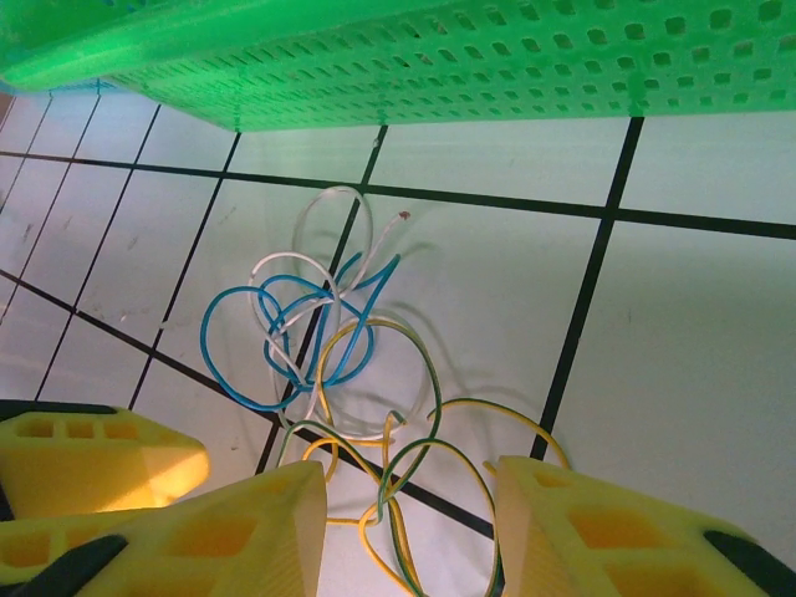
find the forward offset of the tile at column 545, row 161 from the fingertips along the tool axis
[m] Roughly 0.10m.
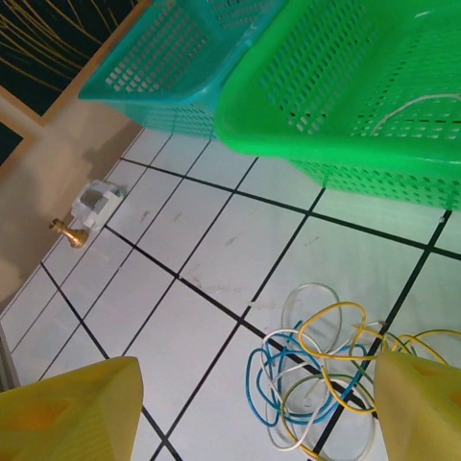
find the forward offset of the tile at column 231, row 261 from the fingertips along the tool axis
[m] Roughly 0.21m.
